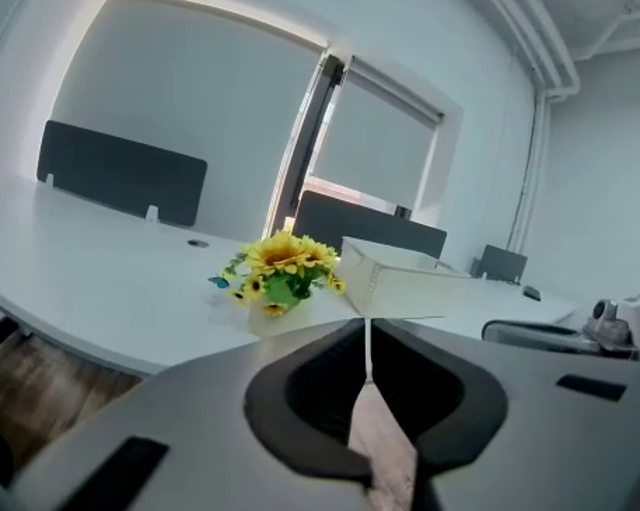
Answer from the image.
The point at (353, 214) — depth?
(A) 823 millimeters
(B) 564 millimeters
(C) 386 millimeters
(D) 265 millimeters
(A)
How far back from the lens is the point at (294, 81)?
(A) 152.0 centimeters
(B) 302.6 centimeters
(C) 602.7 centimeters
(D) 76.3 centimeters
(D)
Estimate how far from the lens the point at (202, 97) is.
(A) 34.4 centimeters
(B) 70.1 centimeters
(B)
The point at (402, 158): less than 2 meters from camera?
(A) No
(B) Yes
(B)
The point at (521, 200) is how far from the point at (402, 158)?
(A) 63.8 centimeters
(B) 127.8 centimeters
(B)
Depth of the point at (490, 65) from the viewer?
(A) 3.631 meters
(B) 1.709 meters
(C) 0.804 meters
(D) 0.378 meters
(C)
